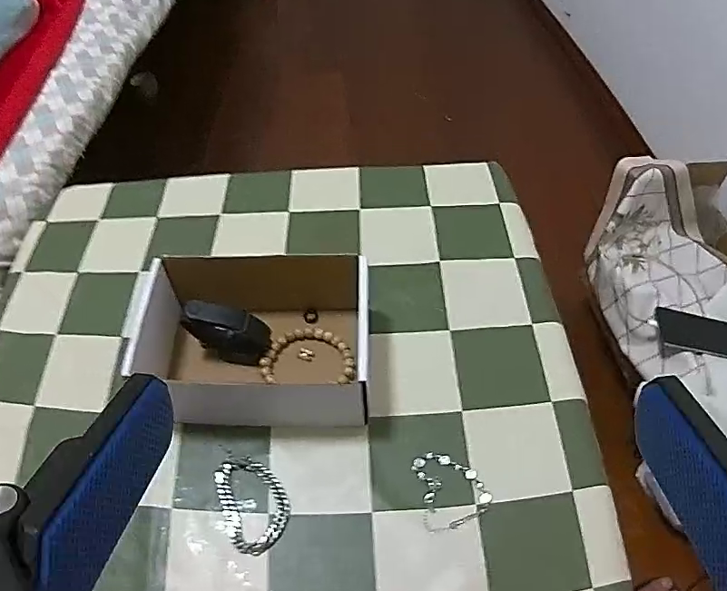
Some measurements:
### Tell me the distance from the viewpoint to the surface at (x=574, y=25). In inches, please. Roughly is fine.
61

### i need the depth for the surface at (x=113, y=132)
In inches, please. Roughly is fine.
57

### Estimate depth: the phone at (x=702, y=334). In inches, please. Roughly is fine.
29

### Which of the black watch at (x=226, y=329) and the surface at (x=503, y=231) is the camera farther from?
surface at (x=503, y=231)

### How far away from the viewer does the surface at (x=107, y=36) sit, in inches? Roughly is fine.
35

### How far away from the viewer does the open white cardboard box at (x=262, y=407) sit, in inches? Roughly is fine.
16

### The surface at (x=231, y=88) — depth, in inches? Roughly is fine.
61

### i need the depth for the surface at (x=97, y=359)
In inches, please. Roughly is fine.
19

